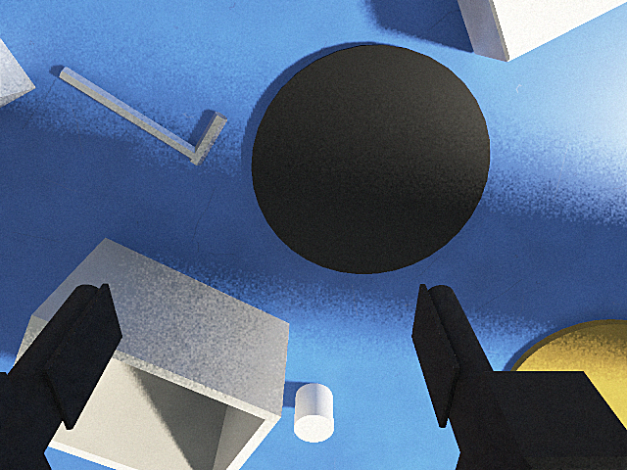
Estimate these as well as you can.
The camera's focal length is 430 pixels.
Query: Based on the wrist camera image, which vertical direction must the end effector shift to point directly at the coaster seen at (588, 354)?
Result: down
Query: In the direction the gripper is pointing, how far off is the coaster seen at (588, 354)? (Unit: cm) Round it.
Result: ~8 cm
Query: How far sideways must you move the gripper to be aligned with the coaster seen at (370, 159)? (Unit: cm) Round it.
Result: 4 cm to the right
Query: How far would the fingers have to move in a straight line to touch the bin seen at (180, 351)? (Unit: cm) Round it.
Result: ~8 cm
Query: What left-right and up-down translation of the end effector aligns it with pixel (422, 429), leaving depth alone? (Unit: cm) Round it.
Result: 8 cm to the right; 16 cm down
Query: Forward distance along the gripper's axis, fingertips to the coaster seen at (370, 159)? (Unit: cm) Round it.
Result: ~8 cm
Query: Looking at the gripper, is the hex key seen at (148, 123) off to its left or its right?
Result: left
